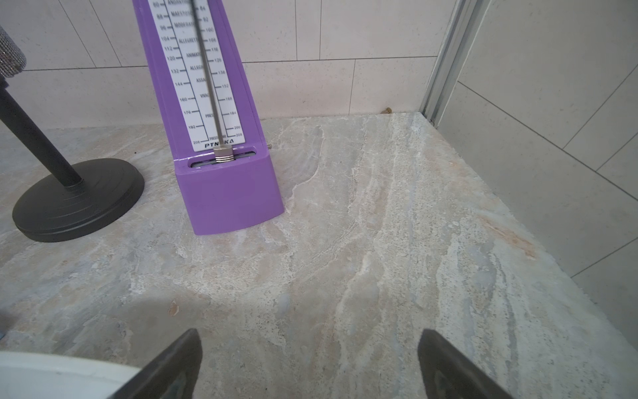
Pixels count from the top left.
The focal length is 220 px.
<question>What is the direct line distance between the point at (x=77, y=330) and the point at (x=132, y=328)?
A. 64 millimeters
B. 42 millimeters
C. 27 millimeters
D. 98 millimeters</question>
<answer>B.</answer>
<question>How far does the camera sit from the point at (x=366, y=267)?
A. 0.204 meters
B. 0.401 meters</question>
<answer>A.</answer>
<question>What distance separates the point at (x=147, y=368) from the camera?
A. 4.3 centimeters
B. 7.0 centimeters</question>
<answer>B.</answer>
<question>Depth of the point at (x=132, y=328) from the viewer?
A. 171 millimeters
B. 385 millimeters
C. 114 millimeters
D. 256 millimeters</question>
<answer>A.</answer>
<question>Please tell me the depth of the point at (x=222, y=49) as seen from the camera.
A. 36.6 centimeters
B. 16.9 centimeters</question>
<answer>B.</answer>
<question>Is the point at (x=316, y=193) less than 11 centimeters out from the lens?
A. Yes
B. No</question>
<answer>B.</answer>
